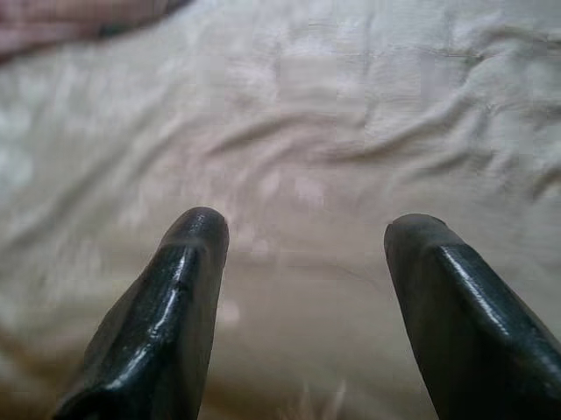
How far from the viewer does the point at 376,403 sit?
0.245 m

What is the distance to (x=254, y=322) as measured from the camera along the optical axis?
275 mm

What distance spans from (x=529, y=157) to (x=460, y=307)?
16.13 inches

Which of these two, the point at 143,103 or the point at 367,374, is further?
the point at 143,103

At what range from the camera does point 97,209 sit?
346mm

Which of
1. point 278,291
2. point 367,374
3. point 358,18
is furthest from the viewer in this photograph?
point 358,18

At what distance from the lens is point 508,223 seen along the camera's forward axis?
0.328 meters

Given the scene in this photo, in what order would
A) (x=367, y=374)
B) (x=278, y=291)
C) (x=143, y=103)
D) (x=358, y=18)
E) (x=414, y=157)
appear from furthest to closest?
(x=358, y=18) > (x=143, y=103) > (x=414, y=157) > (x=278, y=291) > (x=367, y=374)

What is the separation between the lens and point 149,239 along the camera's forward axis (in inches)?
12.76

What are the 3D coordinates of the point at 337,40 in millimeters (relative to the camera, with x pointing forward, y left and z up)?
(567, -96, 277)

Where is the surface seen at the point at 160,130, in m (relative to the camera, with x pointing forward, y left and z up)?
(0.422, 0.141, 0.096)

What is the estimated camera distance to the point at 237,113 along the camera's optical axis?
443 millimetres

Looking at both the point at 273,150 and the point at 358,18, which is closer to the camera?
the point at 273,150

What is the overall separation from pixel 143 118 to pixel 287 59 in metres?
0.233

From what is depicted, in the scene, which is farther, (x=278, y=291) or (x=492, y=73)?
(x=492, y=73)

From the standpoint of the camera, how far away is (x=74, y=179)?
1.217 feet

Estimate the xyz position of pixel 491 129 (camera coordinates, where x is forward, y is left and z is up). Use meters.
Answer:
(0.416, -0.256, 0.097)

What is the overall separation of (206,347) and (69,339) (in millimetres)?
255

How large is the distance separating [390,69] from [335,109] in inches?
5.33

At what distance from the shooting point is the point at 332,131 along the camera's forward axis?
1.370 ft

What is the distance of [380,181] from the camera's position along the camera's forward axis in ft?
1.198

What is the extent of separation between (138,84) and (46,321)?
1.096 feet

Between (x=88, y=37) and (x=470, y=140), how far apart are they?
1.930 ft
